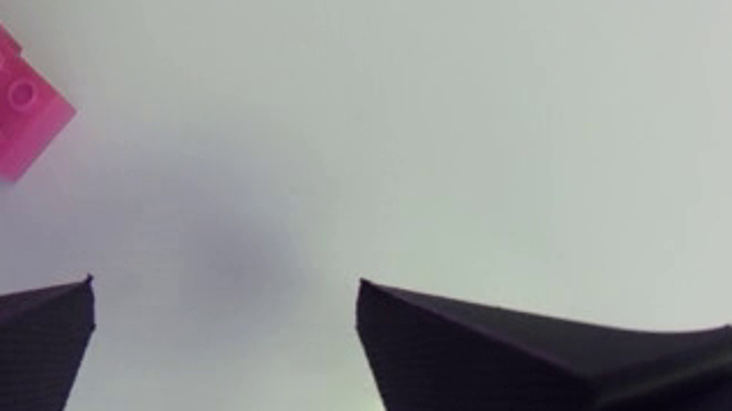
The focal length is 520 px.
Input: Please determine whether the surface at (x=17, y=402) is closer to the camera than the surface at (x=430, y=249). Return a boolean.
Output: true
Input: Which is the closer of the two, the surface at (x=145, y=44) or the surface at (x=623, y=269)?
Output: the surface at (x=145, y=44)
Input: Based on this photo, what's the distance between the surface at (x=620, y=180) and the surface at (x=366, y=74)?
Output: 4.4 inches
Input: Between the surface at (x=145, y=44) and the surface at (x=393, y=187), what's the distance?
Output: 3.6 inches
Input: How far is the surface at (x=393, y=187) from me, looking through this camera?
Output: 6.6 inches
